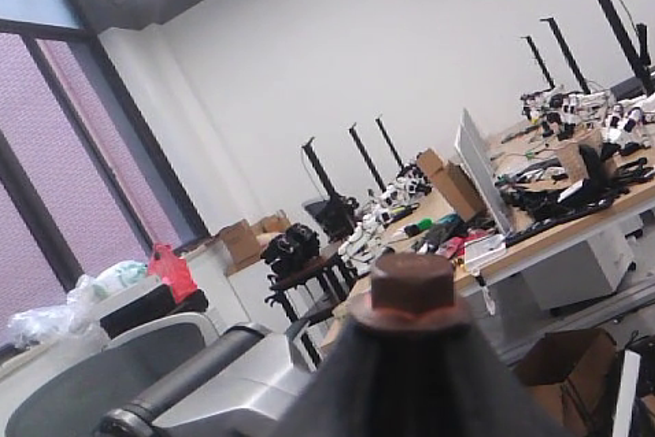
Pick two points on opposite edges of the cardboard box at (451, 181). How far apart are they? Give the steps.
Actual size ≈ 28.2 cm
Edge pixels: (425, 150), (478, 213)
Size in the image = √((478 − 425)² + (213 − 150)²) = 82 px
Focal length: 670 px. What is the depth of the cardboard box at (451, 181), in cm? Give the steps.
Distance = focal length × actual size ÷ size in the image = 670 × 28.2 ÷ 82 = 230.4 cm
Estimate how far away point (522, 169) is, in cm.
279.1
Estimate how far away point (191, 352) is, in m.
2.446
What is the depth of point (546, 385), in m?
2.056
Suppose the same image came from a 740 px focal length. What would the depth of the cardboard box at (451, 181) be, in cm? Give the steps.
Distance = focal length × actual size ÷ size in the image = 740 × 28.2 ÷ 82 = 254.5 cm
